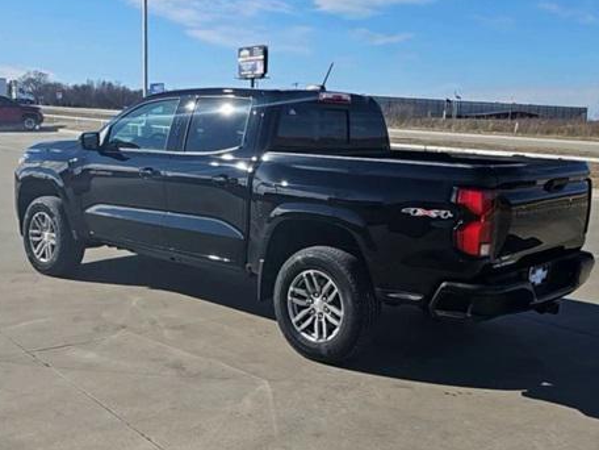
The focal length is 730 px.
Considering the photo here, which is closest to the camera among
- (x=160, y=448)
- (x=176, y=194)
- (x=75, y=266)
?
(x=160, y=448)

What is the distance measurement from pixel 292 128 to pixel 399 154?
1.23m

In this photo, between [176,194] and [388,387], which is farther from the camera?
[176,194]

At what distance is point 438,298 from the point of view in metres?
4.43

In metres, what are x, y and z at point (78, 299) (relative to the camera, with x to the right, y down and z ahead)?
(-1.95, 0.65, 6.44)

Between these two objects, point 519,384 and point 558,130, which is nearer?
point 519,384

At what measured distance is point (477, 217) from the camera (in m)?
4.23

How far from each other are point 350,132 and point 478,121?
4954cm

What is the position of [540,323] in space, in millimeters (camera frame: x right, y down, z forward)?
(2038, 827, 6130)

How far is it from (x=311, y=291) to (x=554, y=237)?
5.63 feet

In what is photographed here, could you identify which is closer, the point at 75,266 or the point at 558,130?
the point at 75,266

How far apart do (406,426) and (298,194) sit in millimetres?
1769

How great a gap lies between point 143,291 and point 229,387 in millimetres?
2538

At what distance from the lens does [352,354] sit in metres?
4.86

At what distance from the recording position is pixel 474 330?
19.4 feet

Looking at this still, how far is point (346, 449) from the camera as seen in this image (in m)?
3.70

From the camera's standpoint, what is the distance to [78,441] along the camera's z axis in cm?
370

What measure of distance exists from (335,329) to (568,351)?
1820mm

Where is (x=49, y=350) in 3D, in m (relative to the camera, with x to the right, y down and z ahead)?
(-1.73, 0.87, 5.06)

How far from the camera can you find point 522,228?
15.0ft

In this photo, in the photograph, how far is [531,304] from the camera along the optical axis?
4620mm

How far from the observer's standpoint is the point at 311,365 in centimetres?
496

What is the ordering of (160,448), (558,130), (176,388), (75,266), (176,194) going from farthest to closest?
(558,130) > (75,266) > (176,194) > (176,388) > (160,448)
